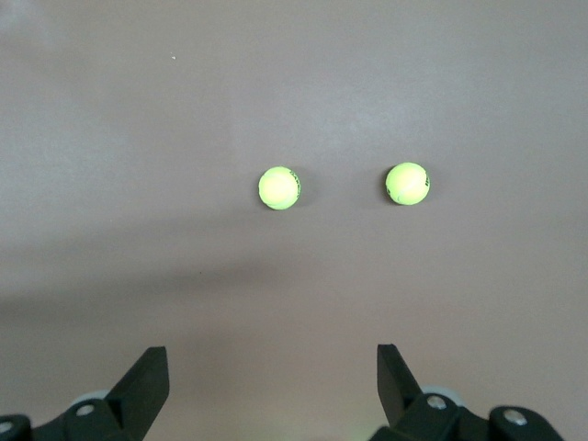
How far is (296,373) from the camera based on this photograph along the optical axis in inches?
26.23

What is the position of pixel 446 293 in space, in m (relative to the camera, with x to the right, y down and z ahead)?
(0.269, 0.128, 0.635)

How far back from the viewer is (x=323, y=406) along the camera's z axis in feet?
2.225

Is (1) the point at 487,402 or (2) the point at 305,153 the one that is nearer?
(2) the point at 305,153

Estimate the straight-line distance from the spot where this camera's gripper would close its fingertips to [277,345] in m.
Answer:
0.522

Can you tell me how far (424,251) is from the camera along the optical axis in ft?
2.040

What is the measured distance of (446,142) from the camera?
0.588 meters

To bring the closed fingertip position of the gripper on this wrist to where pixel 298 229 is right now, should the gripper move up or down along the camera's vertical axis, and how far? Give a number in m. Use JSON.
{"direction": "up", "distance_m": 0.047}

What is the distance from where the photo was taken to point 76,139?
0.593 m

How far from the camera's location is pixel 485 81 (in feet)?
1.866

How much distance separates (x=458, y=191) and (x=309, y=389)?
452mm

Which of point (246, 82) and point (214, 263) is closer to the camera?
point (246, 82)

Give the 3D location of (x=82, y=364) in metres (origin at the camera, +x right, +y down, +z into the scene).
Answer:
(-0.406, 0.270, 0.667)

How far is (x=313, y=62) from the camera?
567 mm

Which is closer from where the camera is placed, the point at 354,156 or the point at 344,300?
the point at 354,156

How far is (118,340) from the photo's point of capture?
2.159ft

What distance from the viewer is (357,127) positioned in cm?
58.5

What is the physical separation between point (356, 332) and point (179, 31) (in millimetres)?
592

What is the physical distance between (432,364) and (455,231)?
0.837ft

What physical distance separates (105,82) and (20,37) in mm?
145

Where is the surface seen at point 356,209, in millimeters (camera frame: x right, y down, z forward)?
(104, -21, 610)

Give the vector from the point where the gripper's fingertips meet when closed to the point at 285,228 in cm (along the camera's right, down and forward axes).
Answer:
(-0.8, -4.9, 45.4)

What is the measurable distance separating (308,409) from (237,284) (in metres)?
0.283

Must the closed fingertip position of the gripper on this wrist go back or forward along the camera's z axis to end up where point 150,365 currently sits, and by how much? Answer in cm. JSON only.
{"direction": "back", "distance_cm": 3.1}

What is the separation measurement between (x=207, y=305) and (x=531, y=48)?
69.0 centimetres
